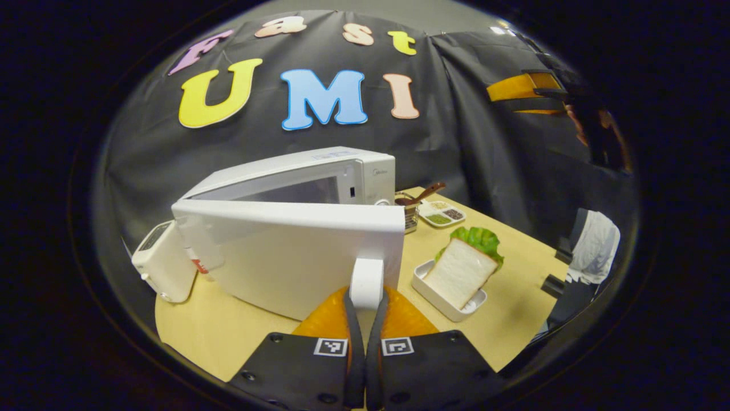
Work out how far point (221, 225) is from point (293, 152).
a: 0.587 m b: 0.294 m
a
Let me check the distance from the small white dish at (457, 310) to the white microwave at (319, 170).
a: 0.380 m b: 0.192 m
a
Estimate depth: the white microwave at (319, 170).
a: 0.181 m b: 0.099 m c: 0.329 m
c
